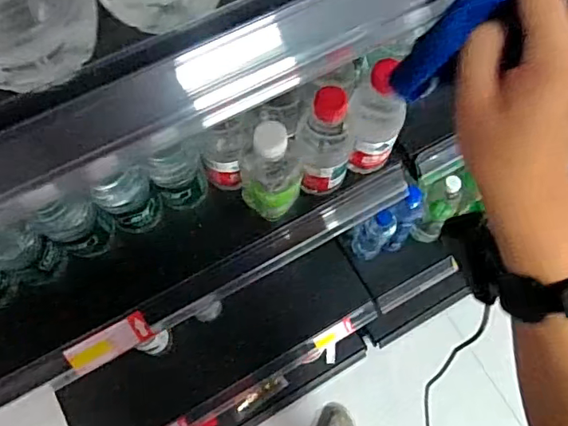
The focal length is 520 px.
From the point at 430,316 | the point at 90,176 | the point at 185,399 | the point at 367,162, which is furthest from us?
the point at 430,316

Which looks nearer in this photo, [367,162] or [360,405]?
[367,162]

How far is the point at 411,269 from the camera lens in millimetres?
1145

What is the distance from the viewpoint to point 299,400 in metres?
1.463

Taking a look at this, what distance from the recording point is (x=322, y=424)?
1.456 meters

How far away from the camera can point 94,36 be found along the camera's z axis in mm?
239

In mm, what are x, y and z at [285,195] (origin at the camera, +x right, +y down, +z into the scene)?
(2, -19, 576)

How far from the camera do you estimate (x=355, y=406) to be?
1455 mm

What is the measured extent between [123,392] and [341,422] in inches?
24.70

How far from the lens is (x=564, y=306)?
32.1cm

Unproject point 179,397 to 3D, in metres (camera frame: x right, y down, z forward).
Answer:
(-0.218, 0.383, 1.087)

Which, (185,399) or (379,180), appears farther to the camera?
(185,399)

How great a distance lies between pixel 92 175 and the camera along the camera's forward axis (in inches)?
20.69

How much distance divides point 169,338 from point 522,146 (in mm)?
916

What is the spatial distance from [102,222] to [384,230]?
0.615 meters

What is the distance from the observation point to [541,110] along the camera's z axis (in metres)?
0.277

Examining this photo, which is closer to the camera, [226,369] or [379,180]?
[379,180]

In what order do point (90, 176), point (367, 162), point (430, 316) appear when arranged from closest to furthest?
point (90, 176), point (367, 162), point (430, 316)

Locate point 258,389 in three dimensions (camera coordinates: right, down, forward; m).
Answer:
(-0.070, 0.477, 1.413)

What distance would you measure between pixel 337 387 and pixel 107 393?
2.162 feet

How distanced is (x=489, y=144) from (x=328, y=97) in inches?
8.62

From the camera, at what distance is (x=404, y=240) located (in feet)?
3.709

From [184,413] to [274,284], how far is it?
32.7cm
